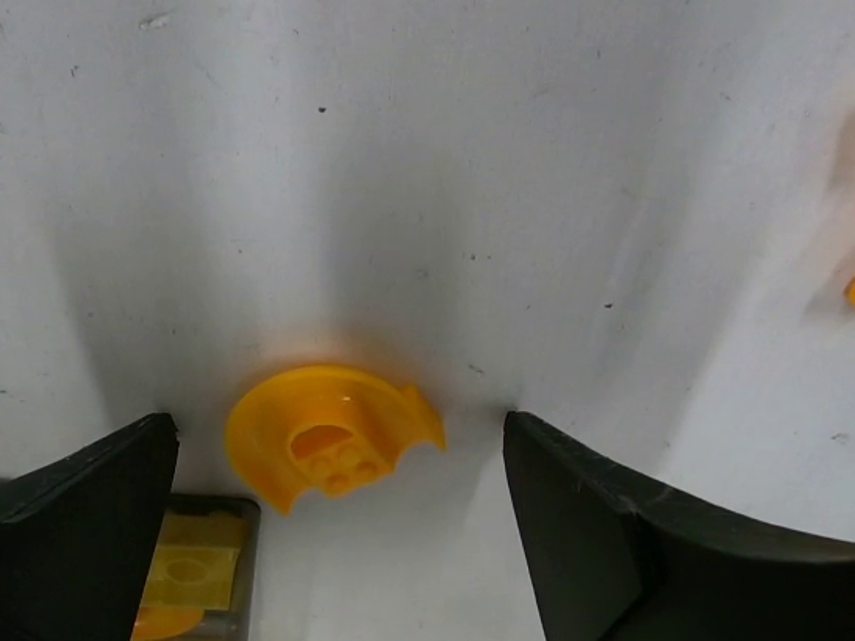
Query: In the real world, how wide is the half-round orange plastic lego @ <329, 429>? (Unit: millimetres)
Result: 48 mm
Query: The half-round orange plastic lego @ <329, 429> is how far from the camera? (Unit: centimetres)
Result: 14.3 cm
